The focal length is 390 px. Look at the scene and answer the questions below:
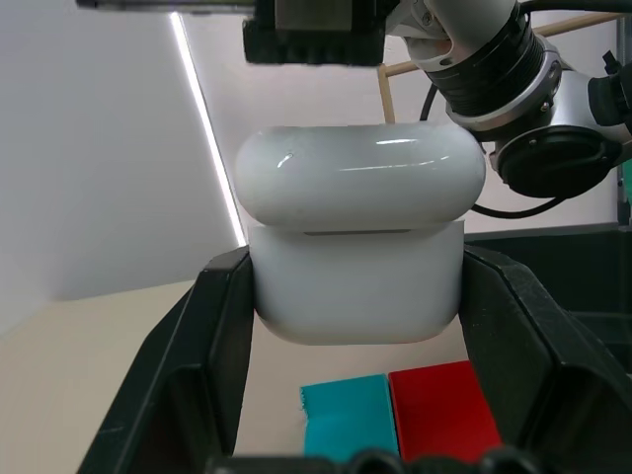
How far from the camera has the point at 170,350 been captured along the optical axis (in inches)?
2.45

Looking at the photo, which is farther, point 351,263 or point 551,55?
point 551,55

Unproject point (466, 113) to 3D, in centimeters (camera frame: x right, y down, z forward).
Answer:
(9.4, -7.8, 24.0)

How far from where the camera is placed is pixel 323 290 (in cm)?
8.7

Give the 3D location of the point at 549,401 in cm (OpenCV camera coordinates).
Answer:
(3.7, 2.6, 6.0)

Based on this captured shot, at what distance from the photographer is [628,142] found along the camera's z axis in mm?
232

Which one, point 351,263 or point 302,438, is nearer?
point 351,263

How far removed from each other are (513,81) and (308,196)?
0.646 feet

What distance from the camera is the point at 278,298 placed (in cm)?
8.9

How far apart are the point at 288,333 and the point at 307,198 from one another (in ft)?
0.114

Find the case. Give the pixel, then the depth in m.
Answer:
(361,282), 0.085 m

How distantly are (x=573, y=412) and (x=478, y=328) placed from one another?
0.079ft

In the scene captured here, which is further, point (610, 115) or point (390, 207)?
point (610, 115)

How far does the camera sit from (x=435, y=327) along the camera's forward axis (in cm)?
8.8

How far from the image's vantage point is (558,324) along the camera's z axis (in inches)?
2.44

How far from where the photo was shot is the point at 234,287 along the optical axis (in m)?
0.078

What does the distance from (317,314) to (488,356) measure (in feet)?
0.119

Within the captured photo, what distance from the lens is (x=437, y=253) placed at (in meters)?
0.084
